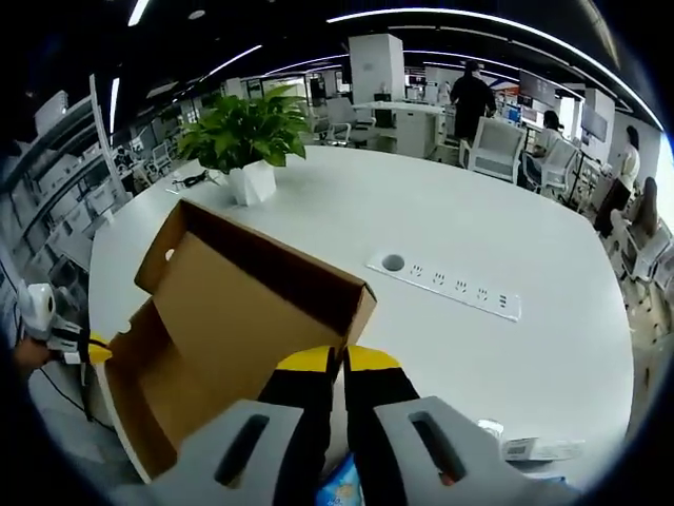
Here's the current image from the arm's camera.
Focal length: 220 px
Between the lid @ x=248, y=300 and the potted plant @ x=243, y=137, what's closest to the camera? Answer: the lid
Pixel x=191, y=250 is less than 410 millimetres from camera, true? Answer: yes
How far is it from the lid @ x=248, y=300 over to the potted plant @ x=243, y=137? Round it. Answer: 45 centimetres
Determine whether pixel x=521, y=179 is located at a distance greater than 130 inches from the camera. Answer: no
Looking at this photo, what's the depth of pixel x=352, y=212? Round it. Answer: 53 centimetres
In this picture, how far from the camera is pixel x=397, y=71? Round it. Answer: 388 centimetres
